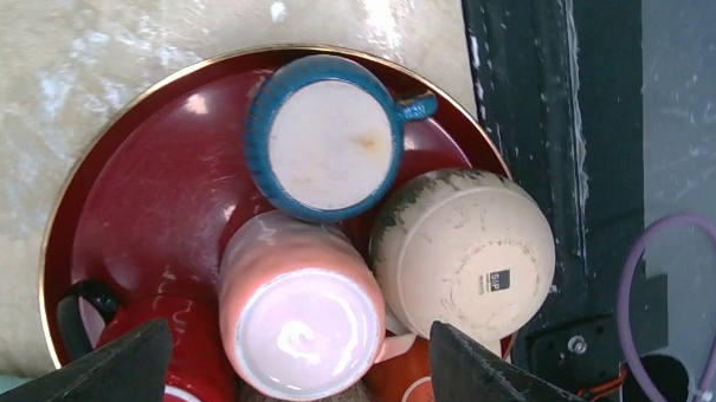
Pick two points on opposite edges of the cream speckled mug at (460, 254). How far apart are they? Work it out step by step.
True span ≈ 9.7 cm
Edges: (369, 243), (553, 267)
Span in pixels = √((553 − 369)² + (267 − 243)²) = 186 px
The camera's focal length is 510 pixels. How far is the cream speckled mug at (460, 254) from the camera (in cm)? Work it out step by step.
Depth = focal length × true span / span in pixels = 510 × 9.7 / 186 = 26.6 cm
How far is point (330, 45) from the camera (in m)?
0.273
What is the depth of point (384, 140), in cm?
25.0
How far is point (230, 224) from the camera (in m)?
0.313
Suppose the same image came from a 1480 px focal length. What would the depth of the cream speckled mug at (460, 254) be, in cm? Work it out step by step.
Depth = focal length × true span / span in pixels = 1480 × 9.7 / 186 = 77.2 cm
